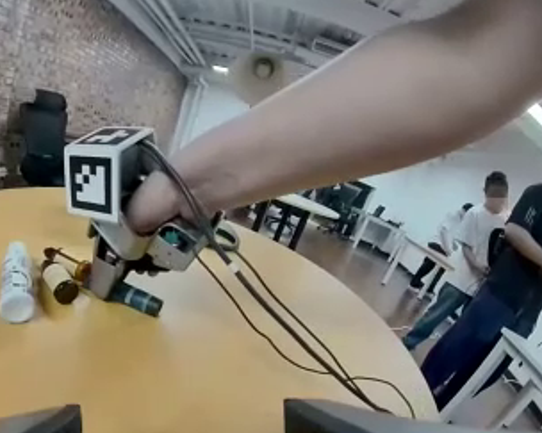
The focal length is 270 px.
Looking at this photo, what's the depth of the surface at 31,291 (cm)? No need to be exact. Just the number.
20

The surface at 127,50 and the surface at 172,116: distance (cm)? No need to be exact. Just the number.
252

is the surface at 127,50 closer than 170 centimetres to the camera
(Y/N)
N

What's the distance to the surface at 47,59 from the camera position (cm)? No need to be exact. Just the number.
183

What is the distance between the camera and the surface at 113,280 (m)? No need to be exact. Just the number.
0.26

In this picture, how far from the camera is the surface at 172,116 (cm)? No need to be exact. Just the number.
565

